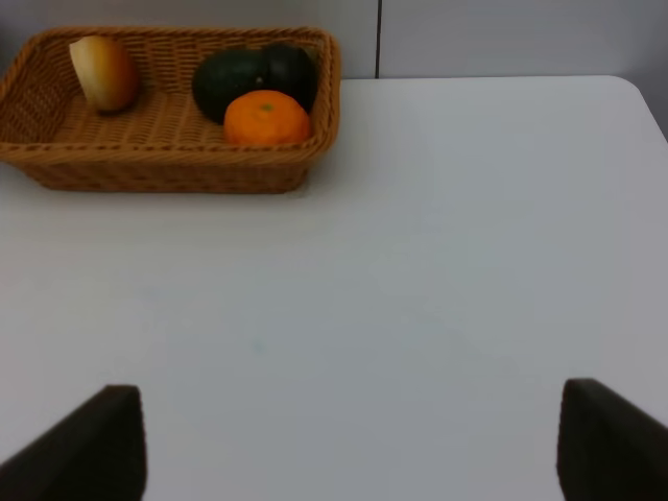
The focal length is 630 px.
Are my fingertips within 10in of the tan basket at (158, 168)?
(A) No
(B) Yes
(A) No
